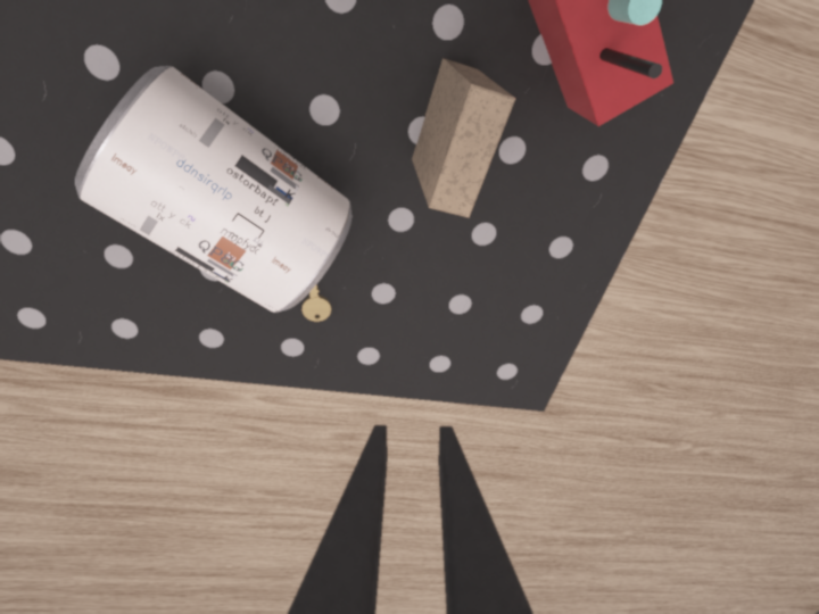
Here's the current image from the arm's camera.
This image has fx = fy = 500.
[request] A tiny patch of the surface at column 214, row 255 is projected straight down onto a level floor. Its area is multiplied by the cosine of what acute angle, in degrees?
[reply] 18
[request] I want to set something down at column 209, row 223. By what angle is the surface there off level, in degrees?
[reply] 4
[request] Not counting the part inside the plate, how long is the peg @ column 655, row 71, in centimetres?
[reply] 5
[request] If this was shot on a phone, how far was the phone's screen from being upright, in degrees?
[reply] 56
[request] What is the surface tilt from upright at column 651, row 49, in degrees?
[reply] 90
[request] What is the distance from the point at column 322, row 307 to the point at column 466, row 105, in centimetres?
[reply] 18
